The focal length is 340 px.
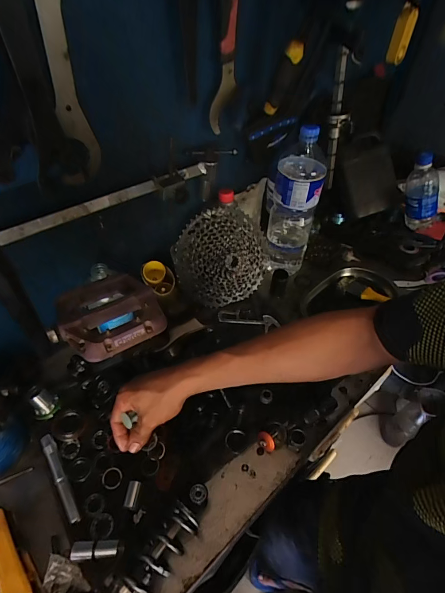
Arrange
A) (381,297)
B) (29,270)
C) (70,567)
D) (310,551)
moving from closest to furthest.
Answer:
(70,567)
(29,270)
(310,551)
(381,297)

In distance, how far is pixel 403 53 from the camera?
2.744 feet

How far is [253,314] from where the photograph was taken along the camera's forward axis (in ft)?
2.24

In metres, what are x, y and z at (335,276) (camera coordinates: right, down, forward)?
(0.248, -0.044, 0.740)

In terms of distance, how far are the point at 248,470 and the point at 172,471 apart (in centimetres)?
10.9

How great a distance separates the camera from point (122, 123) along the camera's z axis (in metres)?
0.55

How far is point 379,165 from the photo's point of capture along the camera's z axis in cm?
81.2

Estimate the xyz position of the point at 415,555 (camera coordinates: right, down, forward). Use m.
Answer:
(0.160, 0.215, 0.279)

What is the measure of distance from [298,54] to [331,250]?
41.4cm

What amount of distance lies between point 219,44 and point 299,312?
1.571ft

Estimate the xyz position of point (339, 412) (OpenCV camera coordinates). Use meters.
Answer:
(0.191, 0.190, 0.550)

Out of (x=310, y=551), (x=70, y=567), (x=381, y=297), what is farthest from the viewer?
(x=381, y=297)

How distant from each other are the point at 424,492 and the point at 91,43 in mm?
648

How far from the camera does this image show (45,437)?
1.642 ft

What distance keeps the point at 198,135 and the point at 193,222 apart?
149 mm

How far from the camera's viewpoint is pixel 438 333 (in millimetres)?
297

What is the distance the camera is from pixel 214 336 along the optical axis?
0.62 metres

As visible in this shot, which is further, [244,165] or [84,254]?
[244,165]

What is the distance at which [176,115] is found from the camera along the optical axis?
0.55 m

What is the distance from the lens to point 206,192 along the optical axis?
62.9cm

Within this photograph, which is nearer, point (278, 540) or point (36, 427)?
point (36, 427)

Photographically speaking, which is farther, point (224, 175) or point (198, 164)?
point (224, 175)

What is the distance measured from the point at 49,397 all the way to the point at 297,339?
39.8 centimetres
